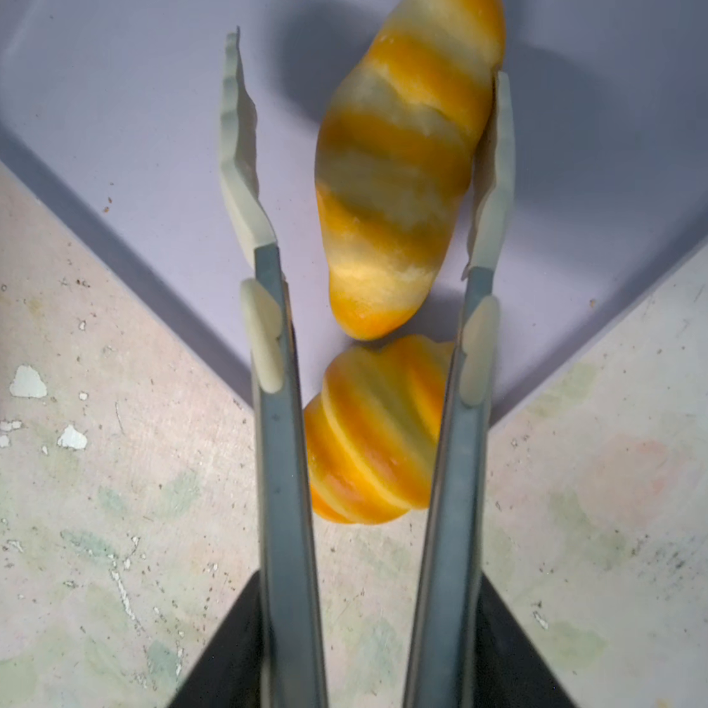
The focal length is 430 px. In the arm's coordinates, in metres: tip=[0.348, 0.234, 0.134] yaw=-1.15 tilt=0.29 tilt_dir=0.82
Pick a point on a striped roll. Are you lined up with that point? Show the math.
Striped roll: at (400, 158)
Spot straight below the gripper: (376, 459)
Gap right in the image ≈ 0.007 m
Gap up in the image ≈ 0.096 m
Image right, in the arm's axes = (cos(yaw), sin(yaw)) = (cos(-1.15), sin(-1.15)) = (0.408, -0.913)
Image up, in the arm's axes = (-sin(yaw), cos(yaw)) = (0.913, 0.408)
Move = gap right × image right + gap up × image up = 0.007 × (0.408, -0.913) + 0.096 × (0.913, 0.408) = (0.091, 0.033) m
Goal = tip + move = (0.348, 0.234) + (0.091, 0.033) = (0.439, 0.267) m
Length of the move = √(0.091² + 0.033²) = 0.097 m
Lined up (within 0.02 m)? 0.097 ≥ 0.02, so no
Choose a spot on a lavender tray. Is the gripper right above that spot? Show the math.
Lavender tray: at (111, 79)
Spot straight below the gripper: (376, 459)
Gap right in the image ≈ -0.120 m
Gap up in the image ≈ 0.137 m
Image right, in the arm's axes = (cos(yaw), sin(yaw)) = (cos(-1.15), sin(-1.15)) = (0.408, -0.913)
Image up, in the arm's axes = (-sin(yaw), cos(yaw)) = (0.913, 0.408)
Move = gap right × image right + gap up × image up = -0.120 × (0.408, -0.913) + 0.137 × (0.913, 0.408) = (0.076, 0.165) m
Goal = tip + move = (0.348, 0.234) + (0.076, 0.165) = (0.424, 0.399) m
Length of the move = √(0.076² + 0.165²) = 0.182 m
Lined up (within 0.02 m)? 0.182 ≥ 0.02, so no
